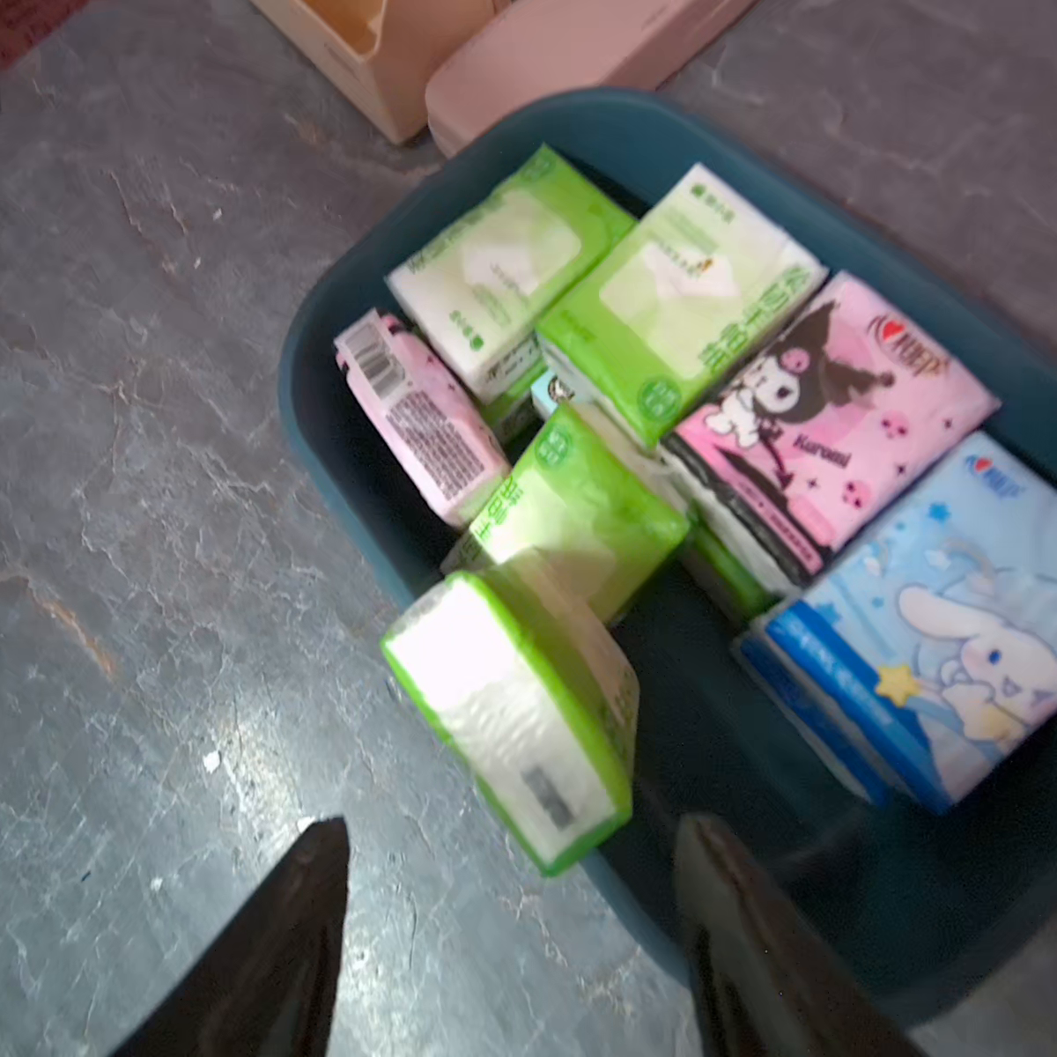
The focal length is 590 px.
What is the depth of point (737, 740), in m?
0.192
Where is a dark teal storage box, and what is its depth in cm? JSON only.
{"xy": [922, 893], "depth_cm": 13.9}
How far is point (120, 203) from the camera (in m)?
0.339
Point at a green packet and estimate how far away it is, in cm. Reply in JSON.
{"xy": [511, 669], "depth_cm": 11.1}
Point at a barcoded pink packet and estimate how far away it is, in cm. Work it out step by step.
Position in the image: (417, 405)
Edge pixels: (358, 320), (484, 503)
Span in the image = sqrt((484 - 358)**2 + (503 - 320)**2) = 222 px
Actual span ~ 7.6 cm
Depth = focal length * actual span / span in the image = 590 * 7.6 / 222 = 20.2 cm
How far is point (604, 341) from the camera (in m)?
0.180
